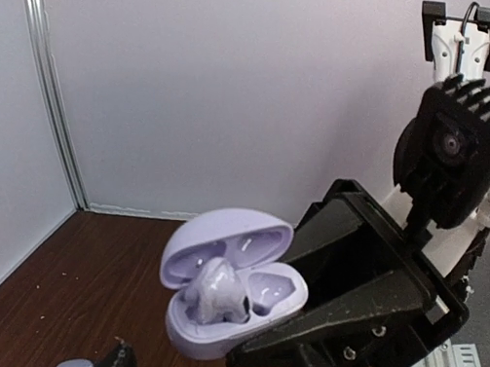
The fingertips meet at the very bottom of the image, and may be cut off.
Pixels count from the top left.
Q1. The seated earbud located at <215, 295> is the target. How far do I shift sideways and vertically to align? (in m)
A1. 0.000 right / 0.027 up

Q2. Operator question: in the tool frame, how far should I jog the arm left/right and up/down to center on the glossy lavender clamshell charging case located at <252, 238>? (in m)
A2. 0.013 right / 0.028 up

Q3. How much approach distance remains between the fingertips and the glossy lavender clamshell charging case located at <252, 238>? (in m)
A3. 0.028

